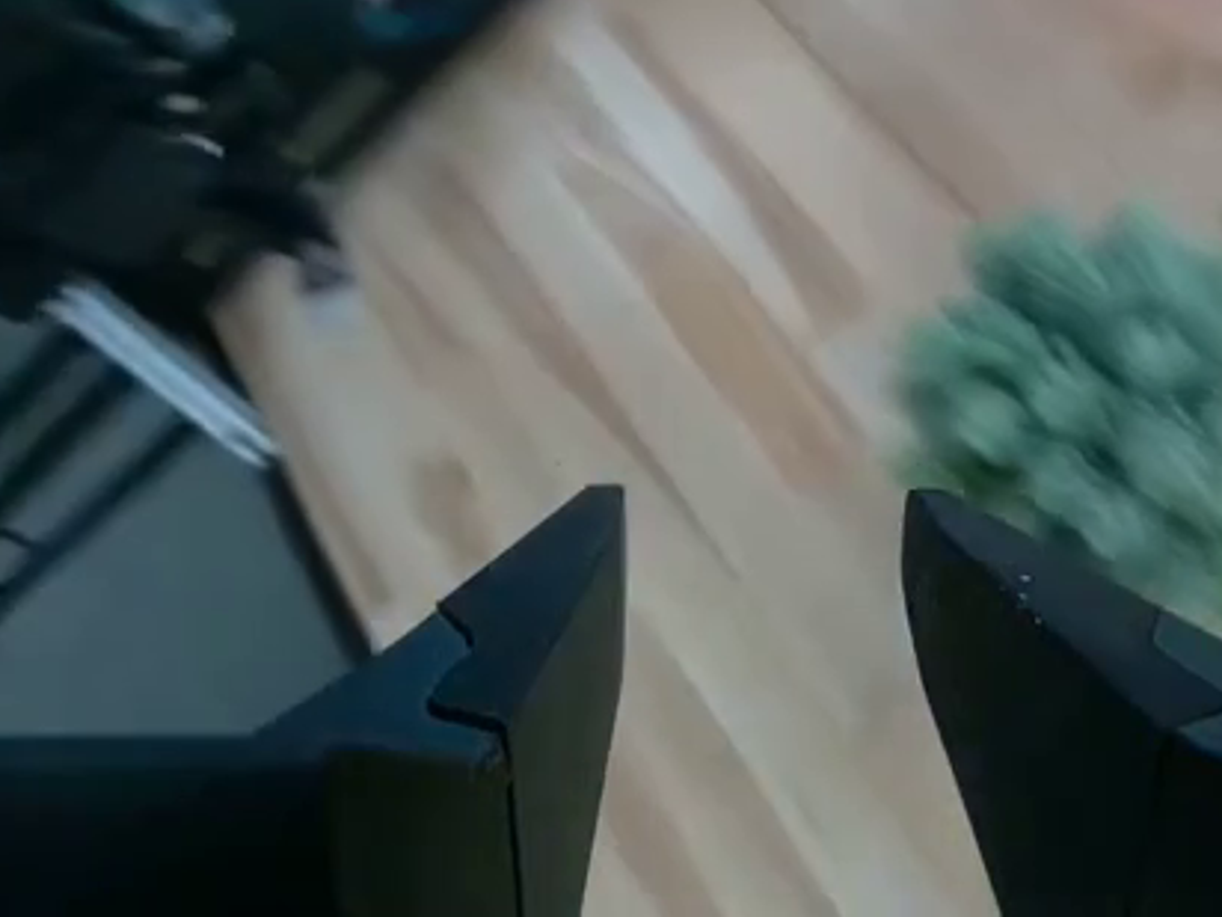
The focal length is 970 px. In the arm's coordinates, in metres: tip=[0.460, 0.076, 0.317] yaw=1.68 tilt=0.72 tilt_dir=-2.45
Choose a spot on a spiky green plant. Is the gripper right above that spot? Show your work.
Spiky green plant: at (1140, 408)
Spot straight below the gripper: (1068, 585)
Gap right in the picture ≈ 0.035 m
Gap up in the picture ≈ 0.046 m
Picture right, in the arm's axes = (cos(yaw), sin(yaw)) = (cos(1.68), sin(1.68)) = (-0.109, 0.994)
Picture up, in the arm's axes = (-sin(yaw), cos(yaw)) = (-0.994, -0.109)
Move = gap right · picture right + gap up · picture up = 0.035 · (-0.109, 0.994) + 0.046 · (-0.994, -0.109) = (-0.050, 0.030) m
New position = tip + move = (0.460, 0.076) + (-0.050, 0.030) = (0.410, 0.106) m
Length of the move = √((-0.050)² + 0.030²) = 0.058 m
Lined up (within 0.02 m)? 0.058 ≥ 0.02, so no
